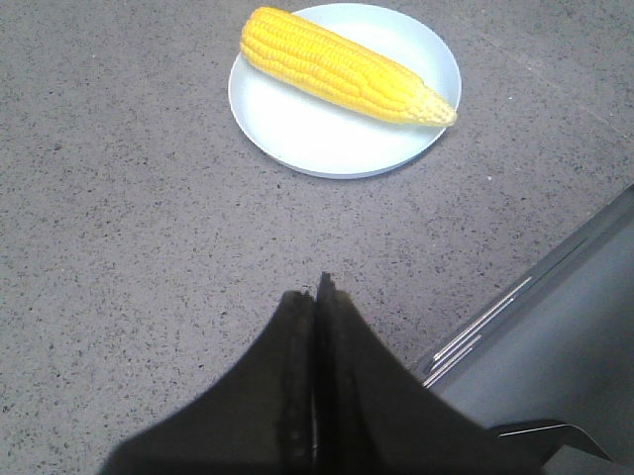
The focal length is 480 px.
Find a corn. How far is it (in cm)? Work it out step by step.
Location: (284, 45)
Edges: (243, 27), (453, 122)
Apparent size = √((453 - 243)² + (122 - 27)²) = 230 px
Real size ≈ 17.8 cm
Depth = focal length × real size / apparent size = 480 × 17.8 / 230 = 37.1 cm
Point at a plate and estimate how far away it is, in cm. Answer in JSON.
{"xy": [315, 138], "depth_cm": 37.8}
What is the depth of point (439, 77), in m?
0.397
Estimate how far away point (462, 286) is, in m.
0.316
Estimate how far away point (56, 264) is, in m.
0.337
